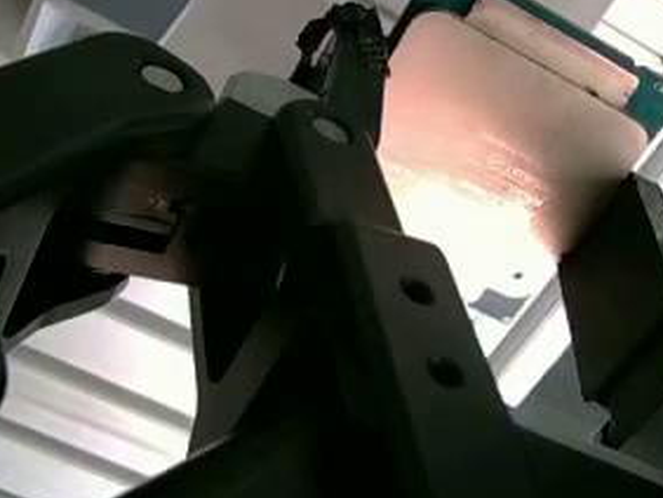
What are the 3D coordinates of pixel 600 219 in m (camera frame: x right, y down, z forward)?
(0.045, -0.005, 0.152)

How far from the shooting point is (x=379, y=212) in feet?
0.336

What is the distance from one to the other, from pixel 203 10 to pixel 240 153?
0.181 m

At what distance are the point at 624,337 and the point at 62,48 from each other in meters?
0.086

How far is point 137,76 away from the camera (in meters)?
0.109

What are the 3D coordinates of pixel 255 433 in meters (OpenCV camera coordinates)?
(-0.006, 0.015, 0.080)

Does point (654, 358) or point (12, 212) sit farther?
point (654, 358)

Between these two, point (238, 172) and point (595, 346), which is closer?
point (238, 172)

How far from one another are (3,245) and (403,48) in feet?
0.221

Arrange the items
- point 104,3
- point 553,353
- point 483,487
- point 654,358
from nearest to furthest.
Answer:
point 483,487 → point 654,358 → point 104,3 → point 553,353

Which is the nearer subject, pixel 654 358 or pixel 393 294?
pixel 393 294

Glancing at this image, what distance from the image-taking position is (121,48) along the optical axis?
11.2 cm

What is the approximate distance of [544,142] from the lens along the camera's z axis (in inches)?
5.73

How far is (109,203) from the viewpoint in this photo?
10.8 cm

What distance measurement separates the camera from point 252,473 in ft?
0.246

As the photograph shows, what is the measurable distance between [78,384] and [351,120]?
28.5 centimetres

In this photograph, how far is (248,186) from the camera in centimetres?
11.0

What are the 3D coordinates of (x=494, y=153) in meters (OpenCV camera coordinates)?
(0.026, -0.015, 0.148)

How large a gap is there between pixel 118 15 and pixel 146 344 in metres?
0.150

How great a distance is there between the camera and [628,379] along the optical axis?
13.3 centimetres

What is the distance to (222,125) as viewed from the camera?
0.375ft

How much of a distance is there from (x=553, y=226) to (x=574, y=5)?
135 mm

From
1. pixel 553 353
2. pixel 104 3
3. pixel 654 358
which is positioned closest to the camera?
pixel 654 358
